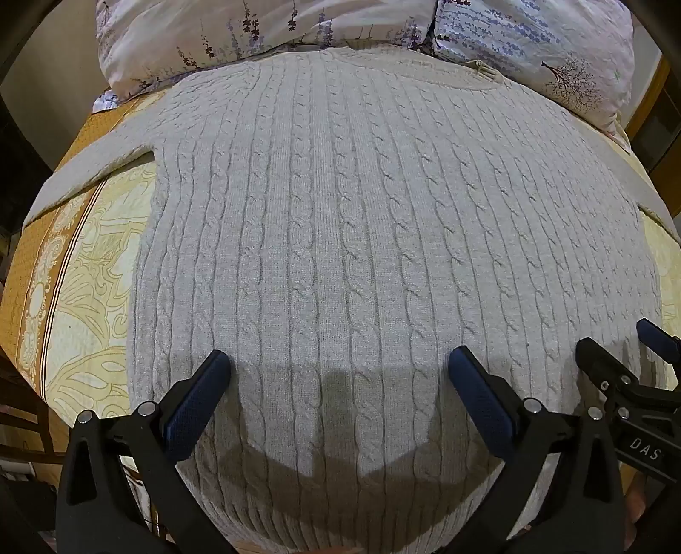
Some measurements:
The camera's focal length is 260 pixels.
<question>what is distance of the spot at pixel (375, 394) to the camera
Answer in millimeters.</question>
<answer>about 101 millimeters</answer>
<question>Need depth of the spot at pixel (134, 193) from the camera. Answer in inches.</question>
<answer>about 6.0 inches</answer>
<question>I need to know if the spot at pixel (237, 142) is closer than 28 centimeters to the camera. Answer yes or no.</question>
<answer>yes</answer>
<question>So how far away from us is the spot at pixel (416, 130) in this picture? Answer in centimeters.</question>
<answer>about 16.2 centimeters</answer>
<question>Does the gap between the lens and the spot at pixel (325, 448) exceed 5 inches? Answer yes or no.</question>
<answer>no</answer>
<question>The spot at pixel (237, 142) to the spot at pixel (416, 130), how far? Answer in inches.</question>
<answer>about 5.0 inches</answer>
